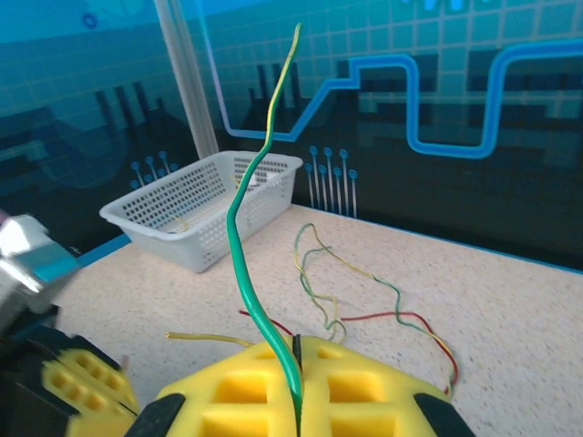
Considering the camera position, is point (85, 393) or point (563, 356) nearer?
point (85, 393)

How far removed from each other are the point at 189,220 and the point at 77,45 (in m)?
0.405

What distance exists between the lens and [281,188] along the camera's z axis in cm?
72.2

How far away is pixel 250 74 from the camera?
74.9 cm

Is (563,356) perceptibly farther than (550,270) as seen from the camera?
No

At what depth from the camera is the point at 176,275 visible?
631 mm

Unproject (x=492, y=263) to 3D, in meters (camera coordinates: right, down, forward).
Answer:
(0.300, 0.062, 0.533)

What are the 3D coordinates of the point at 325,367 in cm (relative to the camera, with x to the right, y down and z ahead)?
(0.7, 3.0, 7.3)

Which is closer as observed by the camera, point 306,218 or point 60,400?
point 60,400

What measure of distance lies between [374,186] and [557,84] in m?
0.312

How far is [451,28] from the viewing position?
478 mm

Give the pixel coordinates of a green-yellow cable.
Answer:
(236, 245)

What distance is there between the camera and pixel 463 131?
20.76 inches

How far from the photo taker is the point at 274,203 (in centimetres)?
72.5

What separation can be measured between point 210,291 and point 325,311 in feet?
0.640

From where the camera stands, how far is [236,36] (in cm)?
72.9

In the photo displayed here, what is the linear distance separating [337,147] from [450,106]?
0.223m

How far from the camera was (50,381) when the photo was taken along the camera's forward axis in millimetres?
200
